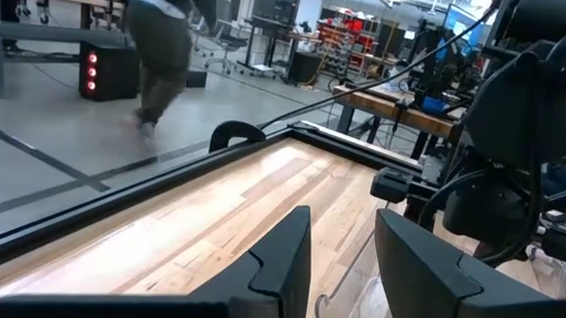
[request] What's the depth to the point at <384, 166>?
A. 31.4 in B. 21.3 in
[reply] A.
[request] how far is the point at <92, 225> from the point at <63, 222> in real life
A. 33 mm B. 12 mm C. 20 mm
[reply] A.
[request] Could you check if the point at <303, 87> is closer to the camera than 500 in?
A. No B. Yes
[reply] B.
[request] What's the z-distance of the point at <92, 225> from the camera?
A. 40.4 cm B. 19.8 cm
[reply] A.
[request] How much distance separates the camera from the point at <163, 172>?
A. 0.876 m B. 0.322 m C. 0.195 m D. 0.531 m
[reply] D.
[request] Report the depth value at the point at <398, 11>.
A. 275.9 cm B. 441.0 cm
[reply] B.
